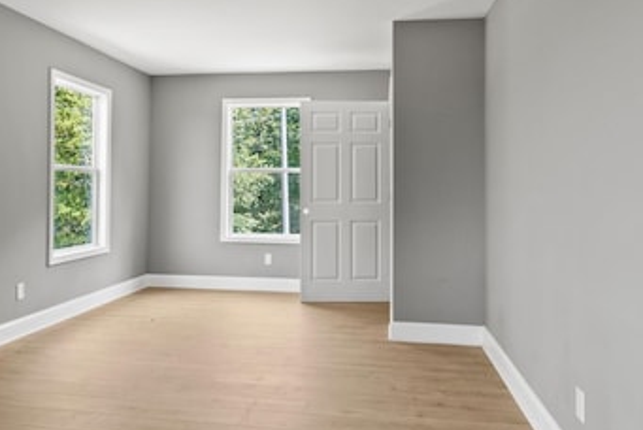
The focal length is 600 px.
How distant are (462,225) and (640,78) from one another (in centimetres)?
282

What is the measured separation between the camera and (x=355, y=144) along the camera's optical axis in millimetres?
6146

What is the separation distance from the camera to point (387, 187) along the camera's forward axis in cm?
613

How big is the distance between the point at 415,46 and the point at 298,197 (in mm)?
2599

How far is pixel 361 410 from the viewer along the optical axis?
321 cm

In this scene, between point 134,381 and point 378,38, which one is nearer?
point 134,381

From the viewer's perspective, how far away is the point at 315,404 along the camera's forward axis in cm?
328

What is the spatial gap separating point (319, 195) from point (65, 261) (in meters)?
2.48

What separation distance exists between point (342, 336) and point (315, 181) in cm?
187

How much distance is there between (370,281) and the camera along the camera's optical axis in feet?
20.2

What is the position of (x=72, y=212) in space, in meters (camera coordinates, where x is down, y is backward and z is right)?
(-0.03, -5.50, -2.33)

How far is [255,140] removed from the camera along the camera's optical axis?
681 centimetres

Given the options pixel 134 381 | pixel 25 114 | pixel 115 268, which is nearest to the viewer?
pixel 134 381

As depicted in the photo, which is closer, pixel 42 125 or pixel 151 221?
pixel 42 125

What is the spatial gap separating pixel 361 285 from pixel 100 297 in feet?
8.38

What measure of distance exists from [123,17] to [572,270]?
3.63m

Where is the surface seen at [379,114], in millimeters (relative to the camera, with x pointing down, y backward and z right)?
(-1037, -6145, 585)

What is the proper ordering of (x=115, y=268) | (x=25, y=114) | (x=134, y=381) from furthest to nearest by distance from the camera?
(x=115, y=268)
(x=25, y=114)
(x=134, y=381)

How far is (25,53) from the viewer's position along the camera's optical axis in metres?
4.47

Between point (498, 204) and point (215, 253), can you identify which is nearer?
point (498, 204)

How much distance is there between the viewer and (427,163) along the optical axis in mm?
4602

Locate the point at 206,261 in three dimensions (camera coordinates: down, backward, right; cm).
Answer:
(51, -679, -131)

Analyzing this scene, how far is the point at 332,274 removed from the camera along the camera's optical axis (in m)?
6.17
